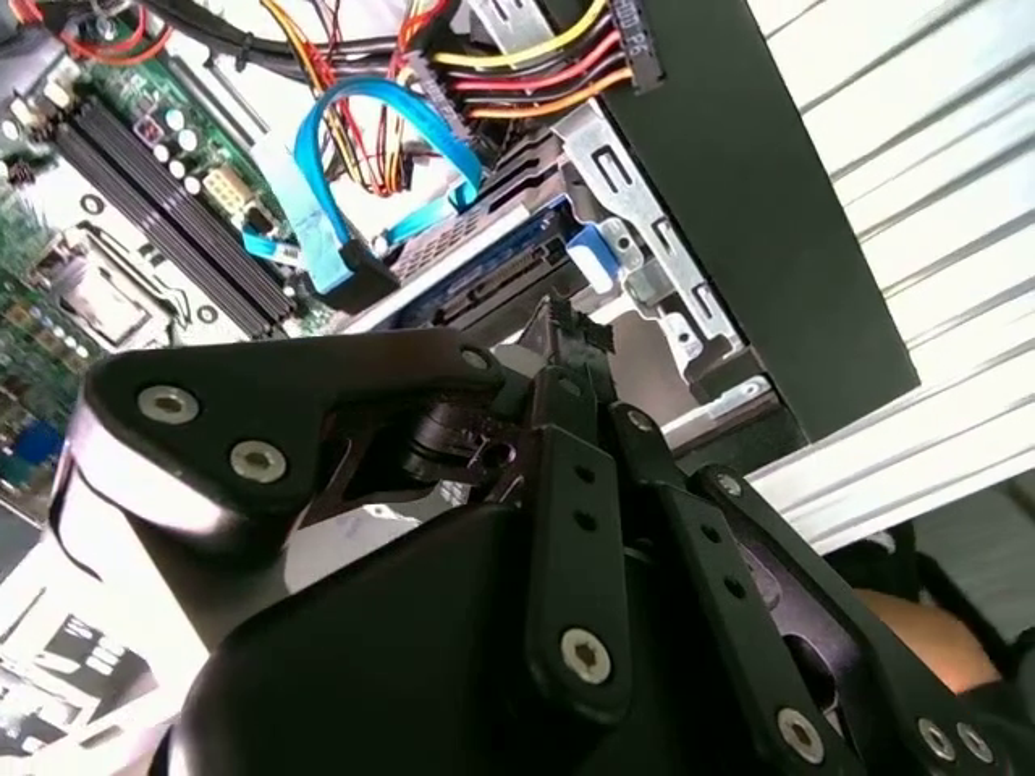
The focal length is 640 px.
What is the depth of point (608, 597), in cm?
7.3
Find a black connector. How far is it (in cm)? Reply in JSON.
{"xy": [372, 282], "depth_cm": 13.4}
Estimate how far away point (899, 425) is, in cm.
40.4
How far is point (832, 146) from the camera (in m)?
0.320
